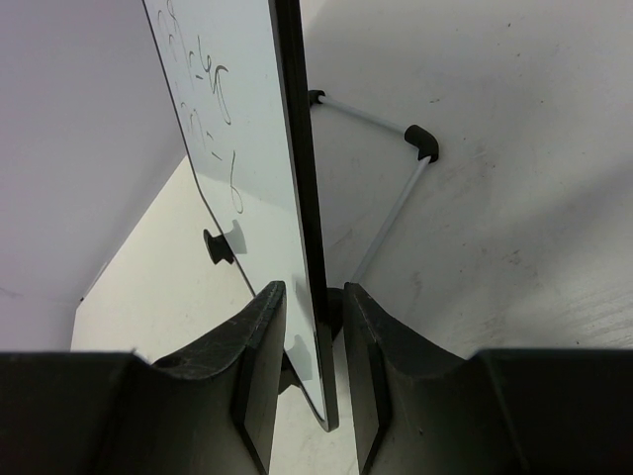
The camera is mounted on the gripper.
Q1. So how far away from us is point (337, 188) in this picture? No need to be exact.
A1. approx. 0.27 m

Q2. So how far away from us is point (626, 181) in this picture? No need to be exact.
A2. approx. 0.14 m

Q3. So how far away from us is point (282, 208) in this picture? No need to be exact.
A3. approx. 0.14 m

Q4. So how far away from us is point (450, 66) in this picture? No need to be exact.
A4. approx. 0.22 m

Q5. So how far away from us is point (319, 97) in this picture? No need to be exact.
A5. approx. 0.32 m

